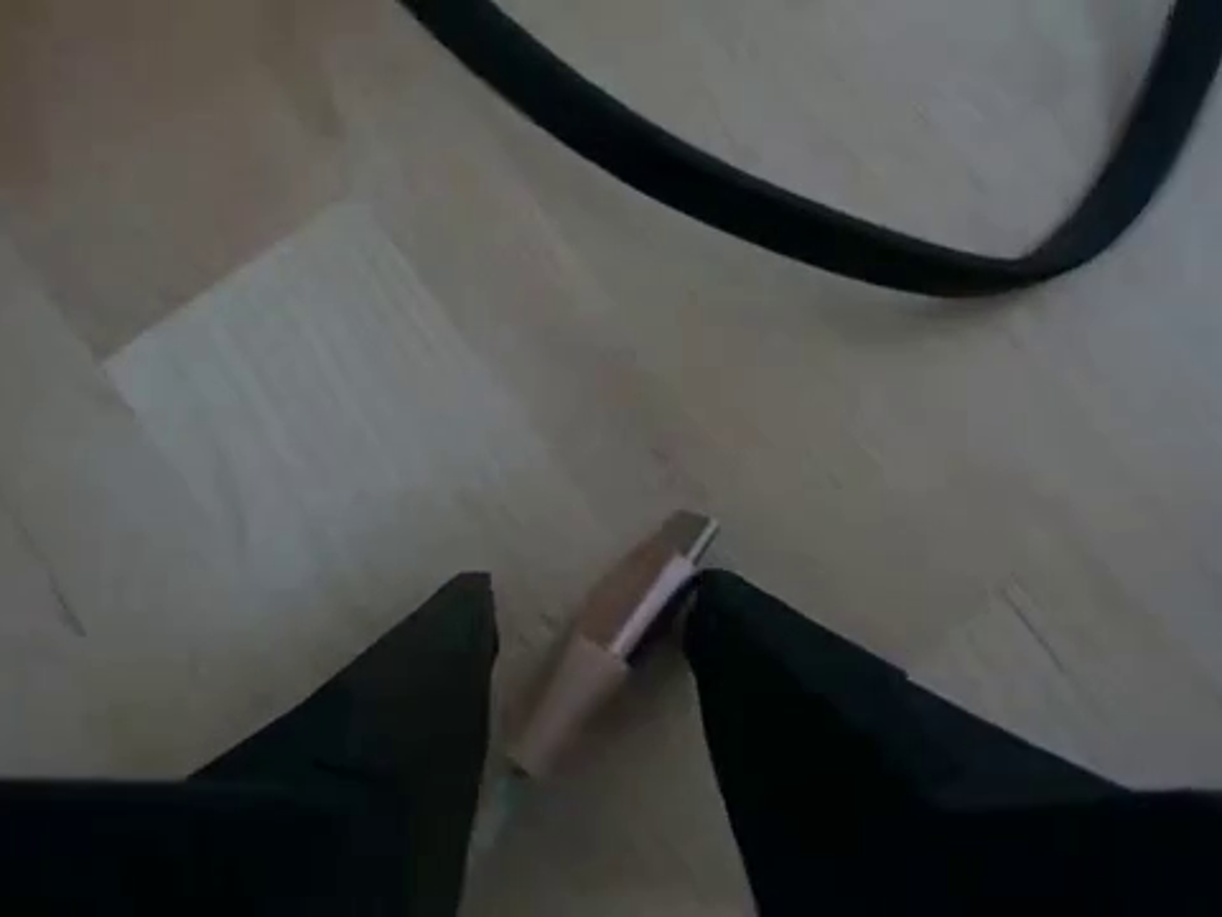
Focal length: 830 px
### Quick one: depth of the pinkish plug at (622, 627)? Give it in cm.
Approx. 9.9 cm

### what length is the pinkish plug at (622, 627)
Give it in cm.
Approx. 3.8 cm

